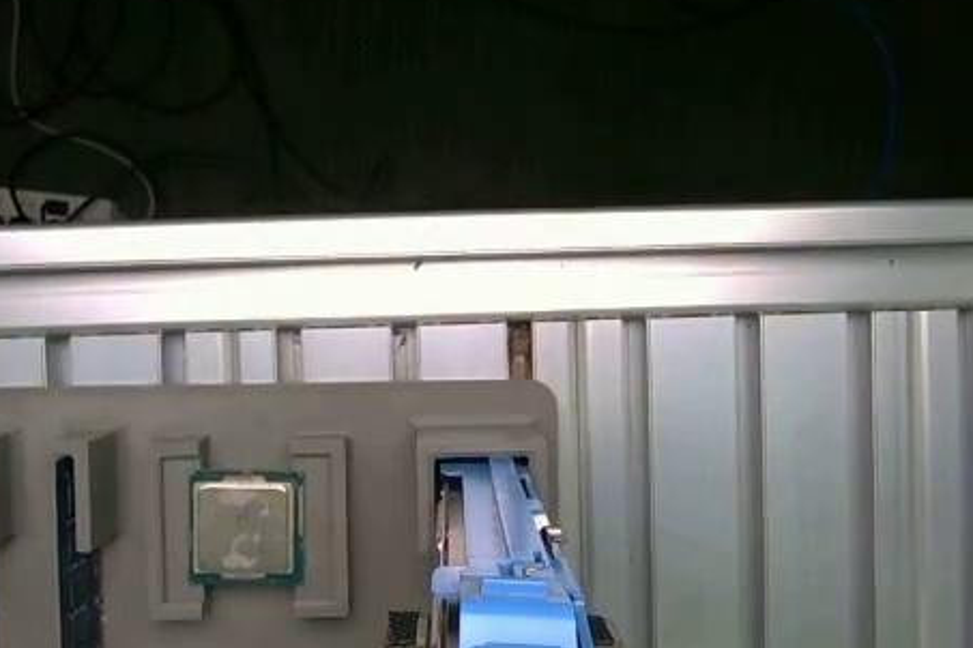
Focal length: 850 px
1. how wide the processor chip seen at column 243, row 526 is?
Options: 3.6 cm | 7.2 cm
3.6 cm
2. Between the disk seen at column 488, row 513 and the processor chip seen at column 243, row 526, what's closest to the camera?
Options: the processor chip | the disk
the disk
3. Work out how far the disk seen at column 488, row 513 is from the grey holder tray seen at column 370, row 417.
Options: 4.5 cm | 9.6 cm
9.6 cm
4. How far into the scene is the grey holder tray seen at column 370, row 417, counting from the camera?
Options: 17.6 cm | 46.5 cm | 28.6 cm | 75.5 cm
28.6 cm
